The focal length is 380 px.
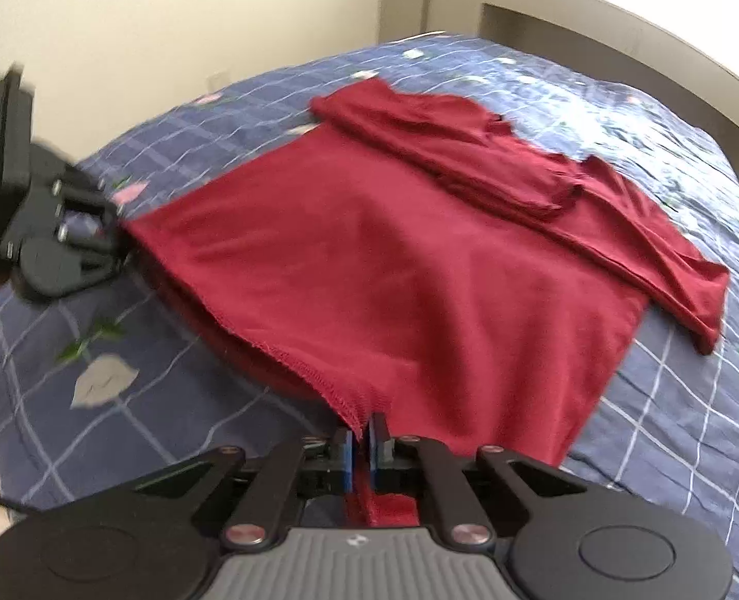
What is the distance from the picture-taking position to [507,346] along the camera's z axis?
0.790 feet

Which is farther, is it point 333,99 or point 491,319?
point 333,99

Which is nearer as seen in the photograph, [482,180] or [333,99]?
[482,180]

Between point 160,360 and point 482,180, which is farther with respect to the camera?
point 482,180

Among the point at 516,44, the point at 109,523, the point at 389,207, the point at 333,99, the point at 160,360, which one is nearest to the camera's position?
the point at 109,523

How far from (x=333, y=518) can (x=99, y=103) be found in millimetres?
1393

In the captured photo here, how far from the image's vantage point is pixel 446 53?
817 mm

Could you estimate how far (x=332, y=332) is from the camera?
0.818 feet

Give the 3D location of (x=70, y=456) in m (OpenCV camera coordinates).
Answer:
(-0.197, 0.099, 0.179)

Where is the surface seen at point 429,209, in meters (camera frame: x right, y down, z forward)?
(0.056, -0.085, 0.346)

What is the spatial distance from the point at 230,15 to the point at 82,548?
1.64 m

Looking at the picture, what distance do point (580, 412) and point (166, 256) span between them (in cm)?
32.6

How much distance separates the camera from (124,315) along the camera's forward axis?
258mm

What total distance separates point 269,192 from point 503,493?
13.28 inches

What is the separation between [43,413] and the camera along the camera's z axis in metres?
0.19

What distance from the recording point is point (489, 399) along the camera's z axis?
21.3 centimetres

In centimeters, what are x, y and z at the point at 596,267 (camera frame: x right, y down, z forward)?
(20.4, -3.3, 30.1)

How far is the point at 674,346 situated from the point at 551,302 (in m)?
0.14

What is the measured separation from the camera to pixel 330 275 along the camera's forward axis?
284 millimetres

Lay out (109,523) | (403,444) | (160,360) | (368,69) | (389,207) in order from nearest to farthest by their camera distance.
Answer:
(109,523)
(403,444)
(160,360)
(389,207)
(368,69)

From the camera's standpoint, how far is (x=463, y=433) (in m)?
0.20

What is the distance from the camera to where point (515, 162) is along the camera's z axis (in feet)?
1.33

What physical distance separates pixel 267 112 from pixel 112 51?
934mm
